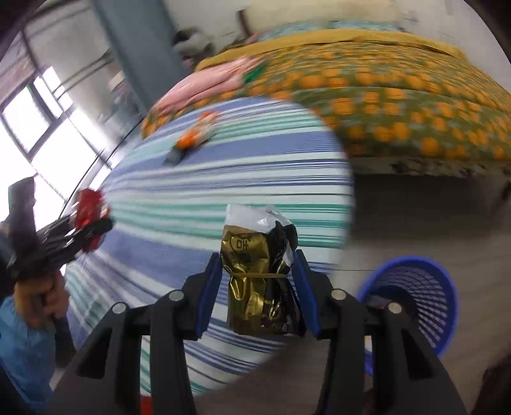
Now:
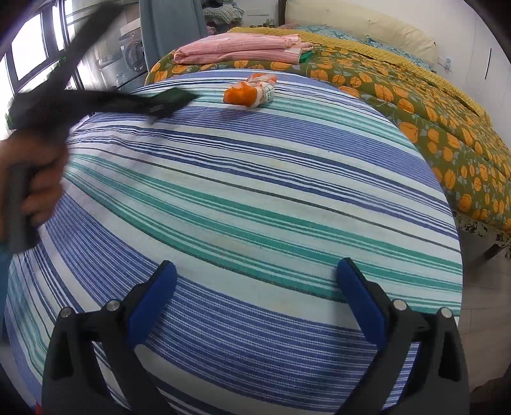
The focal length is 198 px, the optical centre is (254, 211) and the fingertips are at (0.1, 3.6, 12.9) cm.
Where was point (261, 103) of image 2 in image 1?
[202, 141]
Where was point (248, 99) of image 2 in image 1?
[191, 143]
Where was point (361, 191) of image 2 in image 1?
[249, 178]
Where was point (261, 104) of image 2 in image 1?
[203, 141]
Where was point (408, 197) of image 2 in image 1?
[286, 168]
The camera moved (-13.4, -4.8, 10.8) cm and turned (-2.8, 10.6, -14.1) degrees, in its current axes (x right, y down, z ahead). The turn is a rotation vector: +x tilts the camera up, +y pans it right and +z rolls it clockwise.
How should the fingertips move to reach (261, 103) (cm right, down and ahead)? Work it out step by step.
Same point in image 1: (202, 141)
Lens distortion: noticeable, but triangulation still works here
Corrected for the turn = (202, 141) rotated by (2.8, -10.6, 14.1) degrees = (181, 109)
Parallax in x = 181 - 261 = -80 px
Pixels from centre = 181 - 254 = -73 px
Depth = (focal length × move right - pixels from centre × move ahead) / parallax = (198 × (-13.4) - (-73) × 10.8) / (-80) = (-2653.2 - (-788.4)) / (-80) = -1864.8 / (-80) = 23.3 cm
Right of the camera ≈ 0.8 cm
Down from the camera ≈ -14.3 cm
From the fingertips = (right, down, depth) - fingertips = (0.8, -14.3, 23.3) - (0.1, 3.6, 12.9) = (0.7, -17.9, 10.4) cm
Between the fingers? no
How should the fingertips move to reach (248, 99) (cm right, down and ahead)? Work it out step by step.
Same point in image 1: (191, 143)
Lens distortion: too large to triangulate
Depth by eye ≈ 20.0 cm
Right of the camera ≈ -0.7 cm
Down from the camera ≈ -12.9 cm
From the fingertips = (right, down, depth) - fingertips = (-0.7, -12.9, 20.0) - (0.1, 3.6, 12.9) = (-0.8, -16.5, 7.1) cm
Between the fingers? no
